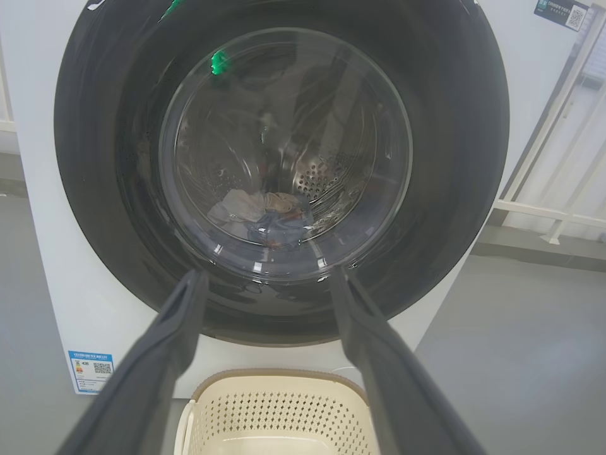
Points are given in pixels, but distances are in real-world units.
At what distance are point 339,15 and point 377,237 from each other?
25.7 cm

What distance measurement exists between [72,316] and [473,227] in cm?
55.1

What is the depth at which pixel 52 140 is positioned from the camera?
304 millimetres

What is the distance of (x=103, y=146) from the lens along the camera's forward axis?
0.293m

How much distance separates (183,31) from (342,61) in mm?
154

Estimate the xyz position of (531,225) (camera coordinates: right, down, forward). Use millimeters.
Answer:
(1084, -11, 1529)

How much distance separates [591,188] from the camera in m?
1.449

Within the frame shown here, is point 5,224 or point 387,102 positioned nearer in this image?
point 387,102

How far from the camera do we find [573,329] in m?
1.016

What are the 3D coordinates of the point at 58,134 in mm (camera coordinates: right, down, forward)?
(-238, -90, 276)

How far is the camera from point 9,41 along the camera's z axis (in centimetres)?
25.1

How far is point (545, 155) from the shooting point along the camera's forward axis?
1354mm

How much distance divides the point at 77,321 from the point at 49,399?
8.39 inches

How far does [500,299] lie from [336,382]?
84.3cm

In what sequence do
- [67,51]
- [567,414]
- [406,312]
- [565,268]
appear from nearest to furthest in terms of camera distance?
[67,51], [406,312], [567,414], [565,268]

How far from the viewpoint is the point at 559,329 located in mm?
1006

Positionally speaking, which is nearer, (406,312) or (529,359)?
(406,312)

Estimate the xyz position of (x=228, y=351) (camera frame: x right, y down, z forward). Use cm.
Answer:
(-11.9, 19.9, 49.2)

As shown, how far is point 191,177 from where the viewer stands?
37.2cm

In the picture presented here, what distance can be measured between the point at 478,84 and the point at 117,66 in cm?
33.7

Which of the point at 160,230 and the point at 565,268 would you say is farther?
the point at 565,268

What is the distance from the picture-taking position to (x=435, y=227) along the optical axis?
38.6 cm

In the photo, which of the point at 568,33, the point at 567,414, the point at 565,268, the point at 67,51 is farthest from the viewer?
the point at 565,268
